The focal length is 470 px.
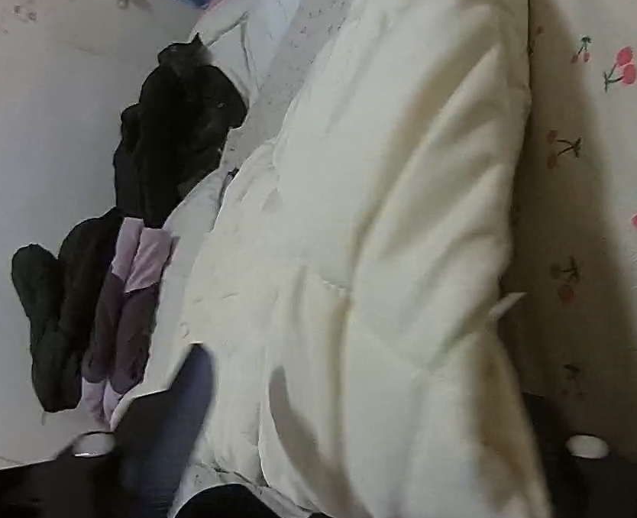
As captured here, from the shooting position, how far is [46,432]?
94.1cm

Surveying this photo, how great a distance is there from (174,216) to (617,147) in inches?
38.26

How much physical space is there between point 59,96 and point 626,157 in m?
1.63

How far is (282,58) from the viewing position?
0.80 metres

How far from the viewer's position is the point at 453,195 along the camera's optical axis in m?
0.12

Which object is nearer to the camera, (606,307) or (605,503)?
(605,503)

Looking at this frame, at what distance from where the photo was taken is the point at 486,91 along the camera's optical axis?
0.12m

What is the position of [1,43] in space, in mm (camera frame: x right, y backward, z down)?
(-1156, -1294, -754)

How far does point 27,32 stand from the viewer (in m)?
1.35

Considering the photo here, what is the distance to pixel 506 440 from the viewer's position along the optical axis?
0.09 m

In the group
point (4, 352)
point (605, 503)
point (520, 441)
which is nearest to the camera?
point (605, 503)

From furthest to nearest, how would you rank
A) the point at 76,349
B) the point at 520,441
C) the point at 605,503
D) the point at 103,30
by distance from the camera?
the point at 103,30 → the point at 76,349 → the point at 520,441 → the point at 605,503

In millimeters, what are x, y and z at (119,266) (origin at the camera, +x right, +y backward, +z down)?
(-372, -831, 17)

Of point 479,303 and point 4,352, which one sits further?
point 4,352

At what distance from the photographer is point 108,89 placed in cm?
143.5

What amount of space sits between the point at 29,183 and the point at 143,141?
0.52m

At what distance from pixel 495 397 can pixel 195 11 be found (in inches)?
59.35

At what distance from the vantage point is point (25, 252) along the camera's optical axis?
2.737ft

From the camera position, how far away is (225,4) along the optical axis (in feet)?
3.54

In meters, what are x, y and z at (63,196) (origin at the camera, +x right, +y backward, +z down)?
(-0.743, -1.223, -0.172)

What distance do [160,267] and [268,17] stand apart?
1.824 ft

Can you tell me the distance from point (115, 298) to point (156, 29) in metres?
1.01

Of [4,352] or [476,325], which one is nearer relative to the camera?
[476,325]
